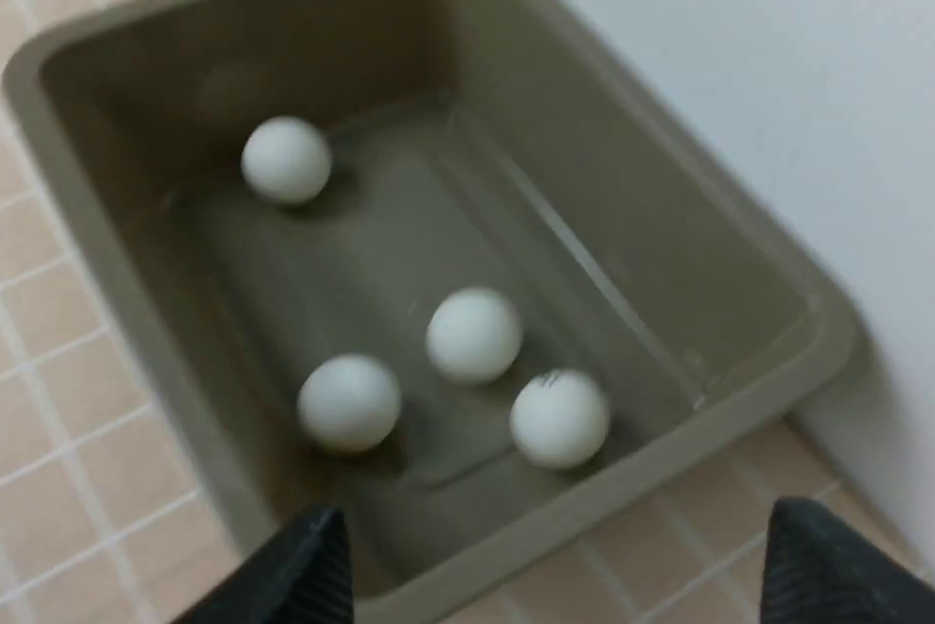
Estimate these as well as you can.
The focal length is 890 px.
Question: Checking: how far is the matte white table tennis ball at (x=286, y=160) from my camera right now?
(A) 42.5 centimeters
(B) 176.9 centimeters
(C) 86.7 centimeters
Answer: (A) 42.5 centimeters

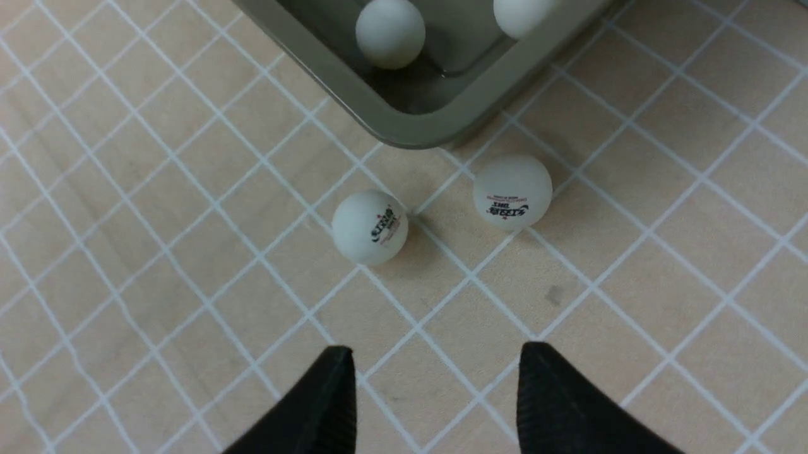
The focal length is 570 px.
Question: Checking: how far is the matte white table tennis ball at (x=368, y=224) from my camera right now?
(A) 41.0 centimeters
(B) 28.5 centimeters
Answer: (B) 28.5 centimeters

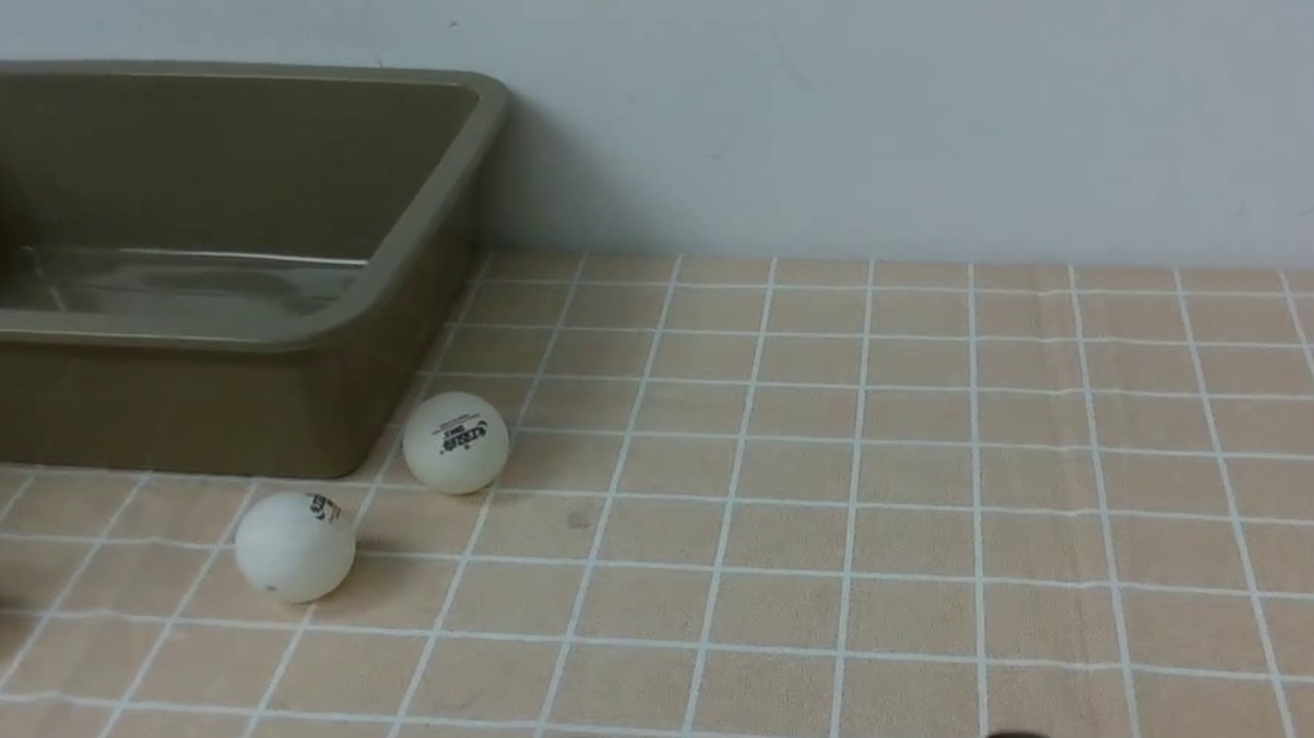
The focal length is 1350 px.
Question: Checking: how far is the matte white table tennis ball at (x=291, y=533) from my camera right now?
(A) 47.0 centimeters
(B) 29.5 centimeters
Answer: (A) 47.0 centimeters

